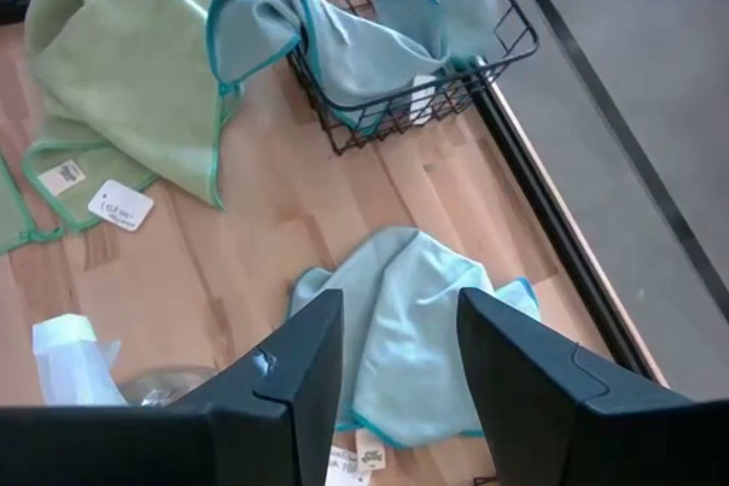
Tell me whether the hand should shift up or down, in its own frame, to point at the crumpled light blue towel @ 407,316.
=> down
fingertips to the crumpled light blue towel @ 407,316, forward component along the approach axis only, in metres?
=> 0.28
